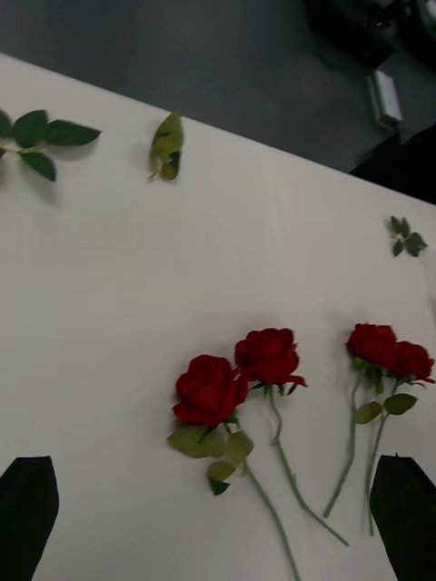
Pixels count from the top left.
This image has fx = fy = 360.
How far back from the lens is the spot at (38, 221)? (Unit: cm) Leave out the unit. Answer: 38.5
Let me know how far beyond the spot at (368, 549) the spot at (345, 88) sits along the viewing direction. (Unit: cm) Leave out the unit. Answer: 182.9
Give me the range from the camera to the spot at (127, 415). (Unit: cm) Leave out the unit. Answer: 38.4
Please compute the straight-line distance between the spot at (39, 363) and the spot at (368, 549). (Unit: cm) Leave out the unit. Answer: 53.0
How distant is the spot at (127, 415) from the spot at (351, 262)? (Unit: cm) Leave out the unit. Answer: 48.6
In three-dimensional space, how far apart are the spot at (44, 279) and the spot at (38, 221)? (Unit: cm) Leave out the unit. Answer: 6.6
